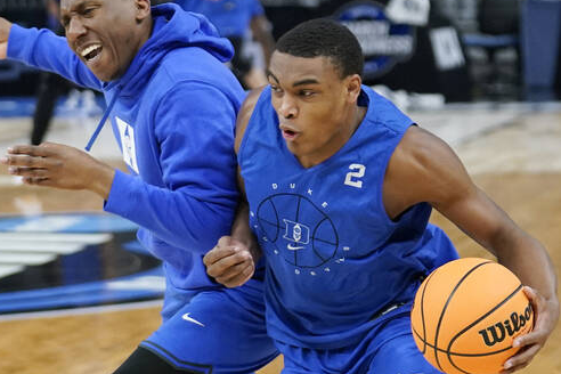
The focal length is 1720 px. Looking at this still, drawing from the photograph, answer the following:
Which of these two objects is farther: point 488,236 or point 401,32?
point 401,32

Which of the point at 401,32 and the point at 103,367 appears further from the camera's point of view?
the point at 401,32

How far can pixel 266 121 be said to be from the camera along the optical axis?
11.9 feet

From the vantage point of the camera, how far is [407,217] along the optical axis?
11.8ft

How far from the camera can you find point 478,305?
3.30 m

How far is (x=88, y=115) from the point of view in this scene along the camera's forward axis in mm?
15918

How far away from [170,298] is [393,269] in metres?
0.65

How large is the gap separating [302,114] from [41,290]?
4764mm

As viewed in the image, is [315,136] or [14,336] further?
[14,336]

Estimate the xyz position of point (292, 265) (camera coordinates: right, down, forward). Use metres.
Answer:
(0.02, 0.16, 3.58)

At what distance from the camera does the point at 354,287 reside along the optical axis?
358 centimetres

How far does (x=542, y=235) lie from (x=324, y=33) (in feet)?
18.5

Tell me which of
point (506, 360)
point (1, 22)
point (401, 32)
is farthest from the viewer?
point (401, 32)

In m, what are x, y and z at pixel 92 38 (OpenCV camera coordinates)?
(-0.40, -0.32, 3.76)

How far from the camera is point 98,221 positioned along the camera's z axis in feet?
32.7

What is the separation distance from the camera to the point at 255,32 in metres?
13.6

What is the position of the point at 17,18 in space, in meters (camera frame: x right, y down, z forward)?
(-2.70, -1.73, 18.02)

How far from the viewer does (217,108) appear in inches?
146

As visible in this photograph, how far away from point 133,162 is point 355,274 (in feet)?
2.15

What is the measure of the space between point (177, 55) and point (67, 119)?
38.7ft

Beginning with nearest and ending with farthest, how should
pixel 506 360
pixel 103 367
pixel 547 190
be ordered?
pixel 506 360 < pixel 103 367 < pixel 547 190

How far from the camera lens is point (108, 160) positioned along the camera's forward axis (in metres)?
12.1

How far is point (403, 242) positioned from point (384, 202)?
0.13 m
